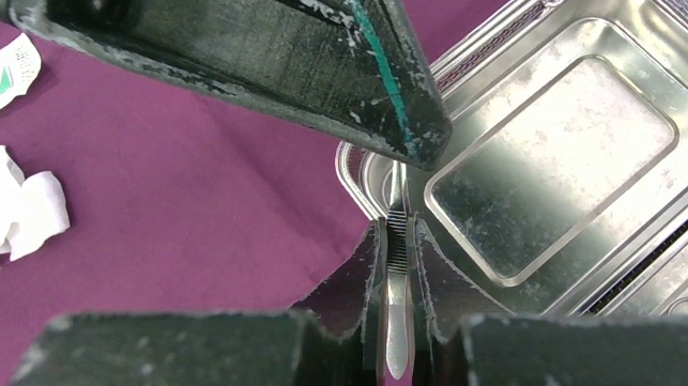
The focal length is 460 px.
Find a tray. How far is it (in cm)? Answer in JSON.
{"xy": [586, 76], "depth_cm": 34.3}
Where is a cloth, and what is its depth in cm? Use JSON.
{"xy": [217, 220], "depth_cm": 34.6}
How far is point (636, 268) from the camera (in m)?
0.265
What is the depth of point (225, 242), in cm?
34.1
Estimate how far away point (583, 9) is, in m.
0.339
